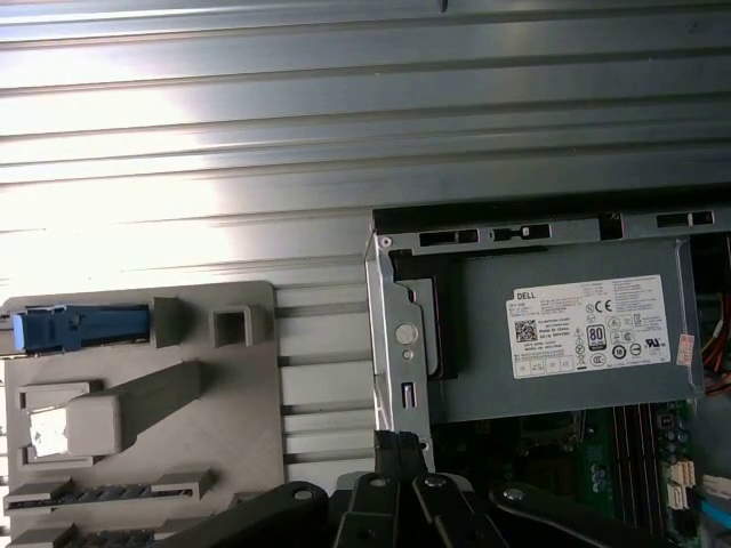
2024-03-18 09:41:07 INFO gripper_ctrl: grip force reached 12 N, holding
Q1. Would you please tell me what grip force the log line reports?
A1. 12 N

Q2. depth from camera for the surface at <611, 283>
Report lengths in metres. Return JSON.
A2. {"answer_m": 0.217}

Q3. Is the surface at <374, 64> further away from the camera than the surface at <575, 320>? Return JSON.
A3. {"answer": true}

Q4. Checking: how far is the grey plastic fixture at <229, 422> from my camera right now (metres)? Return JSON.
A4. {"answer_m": 0.362}

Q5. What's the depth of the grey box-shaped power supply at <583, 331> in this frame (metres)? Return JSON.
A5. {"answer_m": 0.216}

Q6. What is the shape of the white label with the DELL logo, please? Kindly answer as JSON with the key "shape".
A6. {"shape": "rectangle"}

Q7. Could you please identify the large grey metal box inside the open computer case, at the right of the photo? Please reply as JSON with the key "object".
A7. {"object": "power supply"}

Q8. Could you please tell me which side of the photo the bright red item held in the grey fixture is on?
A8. Left side, but it's blue, not red.

